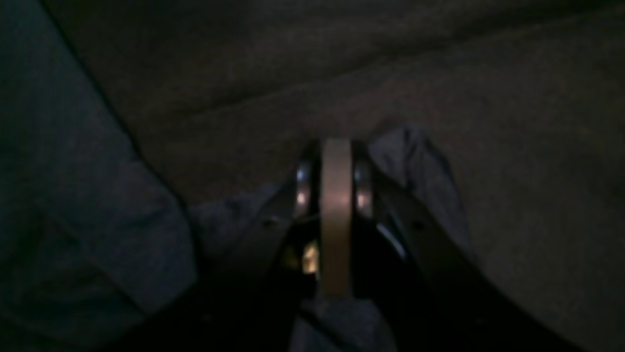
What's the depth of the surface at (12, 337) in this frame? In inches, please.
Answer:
7.3
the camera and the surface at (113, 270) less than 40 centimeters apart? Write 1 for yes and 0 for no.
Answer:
1
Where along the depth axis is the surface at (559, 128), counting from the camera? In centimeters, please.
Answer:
15.4
